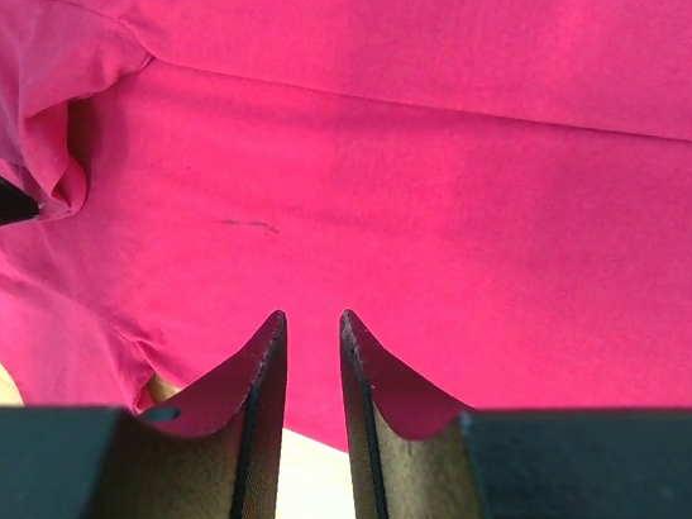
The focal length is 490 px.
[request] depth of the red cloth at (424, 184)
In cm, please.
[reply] Somewhere near 21.7 cm.
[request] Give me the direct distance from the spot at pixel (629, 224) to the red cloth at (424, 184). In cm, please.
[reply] Just about 8.1 cm.
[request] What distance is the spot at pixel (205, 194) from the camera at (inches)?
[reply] Depth: 10.3 in.
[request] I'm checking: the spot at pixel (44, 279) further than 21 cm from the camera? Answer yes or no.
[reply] yes
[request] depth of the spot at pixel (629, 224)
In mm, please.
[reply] Looks like 192 mm.
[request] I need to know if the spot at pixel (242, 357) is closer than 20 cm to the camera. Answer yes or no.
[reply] yes
